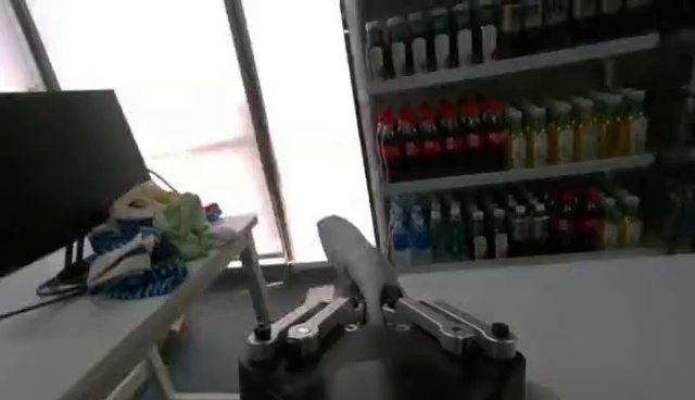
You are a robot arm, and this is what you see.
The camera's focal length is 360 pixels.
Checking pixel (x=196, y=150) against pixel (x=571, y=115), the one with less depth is pixel (x=571, y=115).
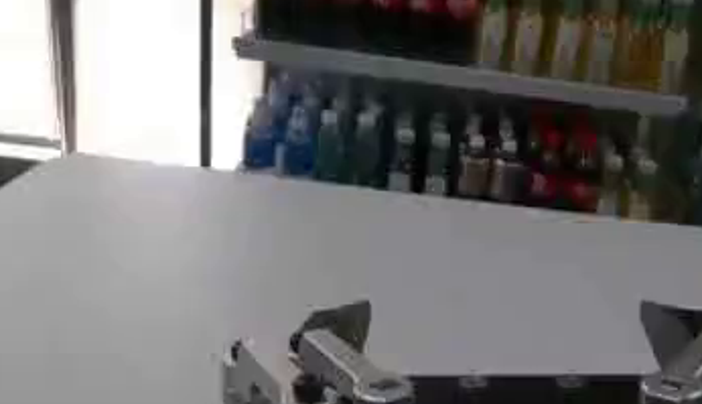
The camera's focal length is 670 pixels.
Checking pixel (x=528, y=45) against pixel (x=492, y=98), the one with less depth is pixel (x=528, y=45).
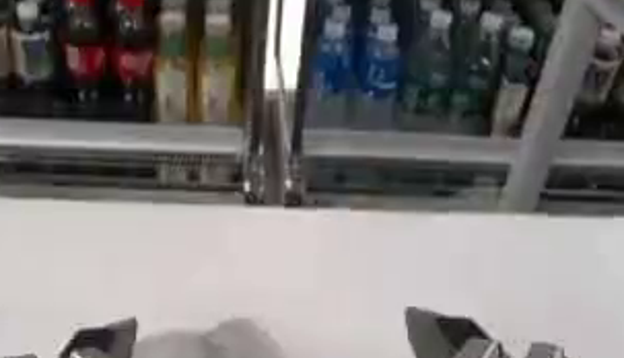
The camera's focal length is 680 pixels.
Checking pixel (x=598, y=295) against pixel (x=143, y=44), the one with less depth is pixel (x=598, y=295).
